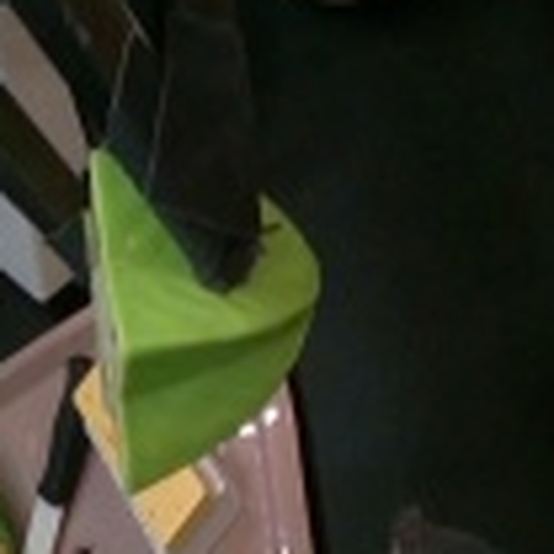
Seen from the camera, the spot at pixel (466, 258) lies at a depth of 38.6 cm.
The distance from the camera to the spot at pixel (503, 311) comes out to 37.1 cm.
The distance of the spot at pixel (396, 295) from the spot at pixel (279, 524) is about 9.6 cm.
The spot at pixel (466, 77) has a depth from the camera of 41.6 cm.
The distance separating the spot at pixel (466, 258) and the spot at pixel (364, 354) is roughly 5.5 cm.
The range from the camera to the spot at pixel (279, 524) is 36.8 cm.
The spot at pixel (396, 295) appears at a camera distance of 39.3 cm.
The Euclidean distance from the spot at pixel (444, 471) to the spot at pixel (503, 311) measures 5.9 cm.
